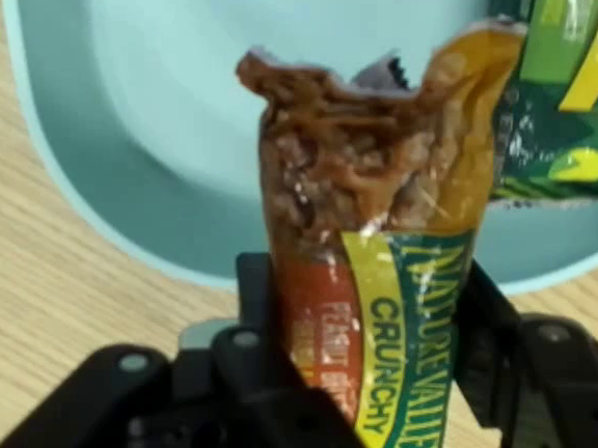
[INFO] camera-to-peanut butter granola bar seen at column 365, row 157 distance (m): 0.129
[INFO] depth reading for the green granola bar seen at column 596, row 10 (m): 0.190
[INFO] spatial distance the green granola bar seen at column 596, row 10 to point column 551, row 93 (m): 0.022
